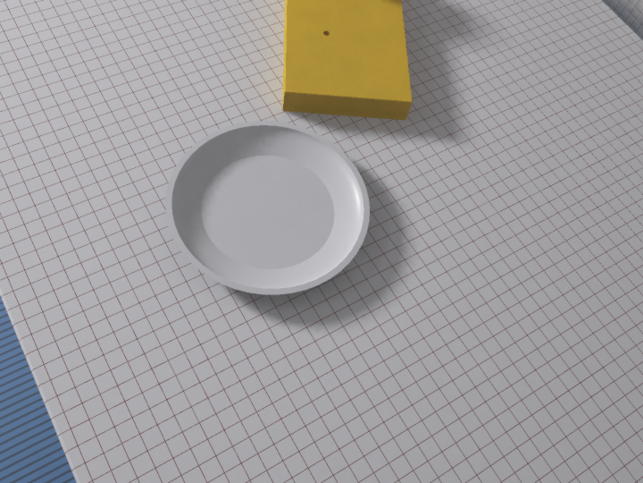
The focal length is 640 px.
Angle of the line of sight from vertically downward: 30 deg
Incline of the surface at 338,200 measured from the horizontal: 20 deg
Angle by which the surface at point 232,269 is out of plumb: 67 deg
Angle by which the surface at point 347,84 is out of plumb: 90 deg
